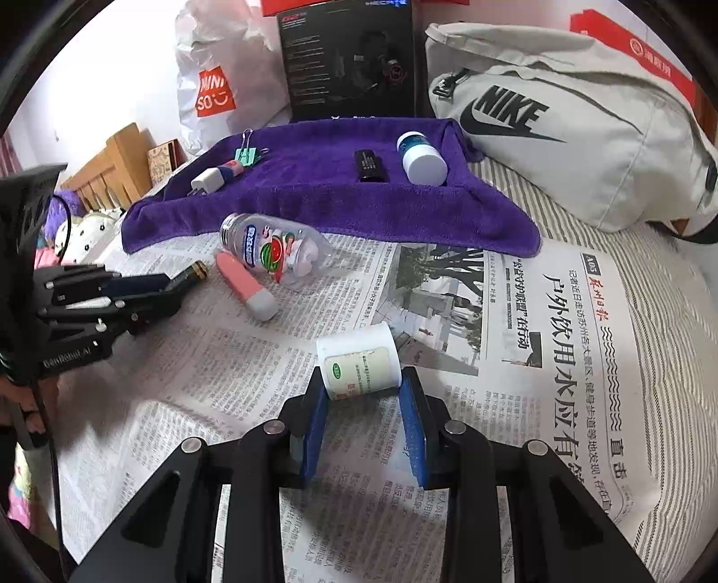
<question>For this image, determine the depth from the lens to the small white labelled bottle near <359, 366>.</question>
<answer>103 mm</answer>
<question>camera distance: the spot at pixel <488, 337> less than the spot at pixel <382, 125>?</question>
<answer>yes</answer>
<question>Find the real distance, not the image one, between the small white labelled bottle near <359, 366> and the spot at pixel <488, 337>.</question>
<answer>77 mm</answer>
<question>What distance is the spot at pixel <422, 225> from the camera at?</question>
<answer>180 mm</answer>
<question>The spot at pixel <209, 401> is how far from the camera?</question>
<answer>121 mm</answer>
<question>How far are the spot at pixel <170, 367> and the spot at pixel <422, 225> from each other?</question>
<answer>188 mm</answer>
